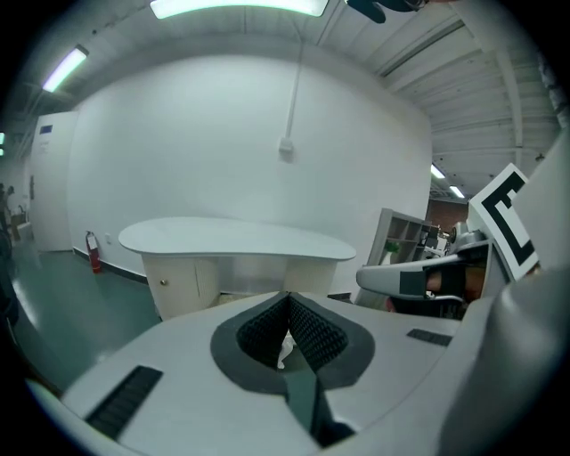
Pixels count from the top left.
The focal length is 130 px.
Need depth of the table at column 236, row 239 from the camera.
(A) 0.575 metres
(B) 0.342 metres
A
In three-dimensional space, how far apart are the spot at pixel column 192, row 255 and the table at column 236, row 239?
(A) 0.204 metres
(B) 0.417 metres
A
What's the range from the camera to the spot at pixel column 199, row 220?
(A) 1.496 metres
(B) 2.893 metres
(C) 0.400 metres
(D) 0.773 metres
D
